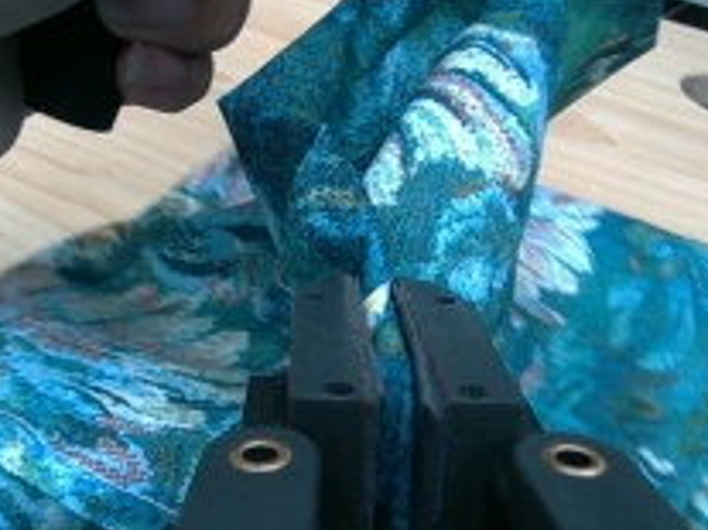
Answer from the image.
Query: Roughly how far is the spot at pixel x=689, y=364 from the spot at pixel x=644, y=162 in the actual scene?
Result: 0.134 m.
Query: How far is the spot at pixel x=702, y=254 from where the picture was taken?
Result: 0.258 m.
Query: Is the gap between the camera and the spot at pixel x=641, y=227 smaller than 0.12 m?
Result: No.
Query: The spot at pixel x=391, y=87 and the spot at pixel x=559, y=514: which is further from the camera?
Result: The spot at pixel x=391, y=87.
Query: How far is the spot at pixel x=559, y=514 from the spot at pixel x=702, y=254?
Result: 0.221 m.
